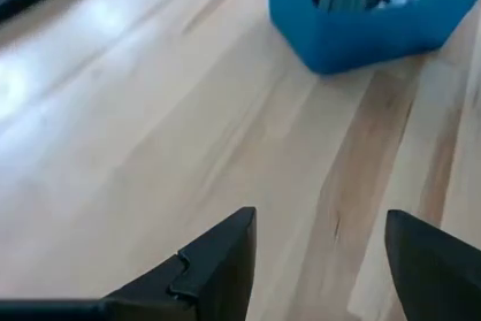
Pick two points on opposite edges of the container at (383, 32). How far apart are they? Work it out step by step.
Real size ≈ 19.1 cm
Edges: (269, 13), (466, 13)
Size in the image = 466 − 269 = 197 px
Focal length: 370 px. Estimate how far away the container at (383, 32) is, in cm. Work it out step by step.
Distance = focal length × real size ÷ size in the image = 370 × 19.1 ÷ 197 = 35.9 cm
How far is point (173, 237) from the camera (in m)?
0.232
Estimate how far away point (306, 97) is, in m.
0.325
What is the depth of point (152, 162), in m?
0.264
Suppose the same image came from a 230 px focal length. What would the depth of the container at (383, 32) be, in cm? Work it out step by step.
Distance = focal length × real size ÷ size in the image = 230 × 19.1 ÷ 197 = 22.3 cm
